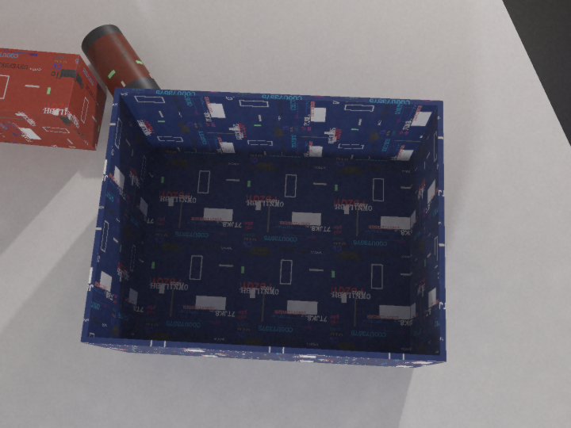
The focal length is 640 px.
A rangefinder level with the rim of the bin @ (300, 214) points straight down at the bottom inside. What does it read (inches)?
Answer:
6.4
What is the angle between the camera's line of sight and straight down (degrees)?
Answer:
15
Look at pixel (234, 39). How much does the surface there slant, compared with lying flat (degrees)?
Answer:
0
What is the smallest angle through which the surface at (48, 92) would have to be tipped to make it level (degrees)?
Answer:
0
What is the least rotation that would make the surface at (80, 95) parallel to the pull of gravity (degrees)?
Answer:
0
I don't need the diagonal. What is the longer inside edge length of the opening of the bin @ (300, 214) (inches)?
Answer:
12.7
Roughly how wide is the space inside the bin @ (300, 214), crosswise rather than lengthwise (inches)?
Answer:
9.7
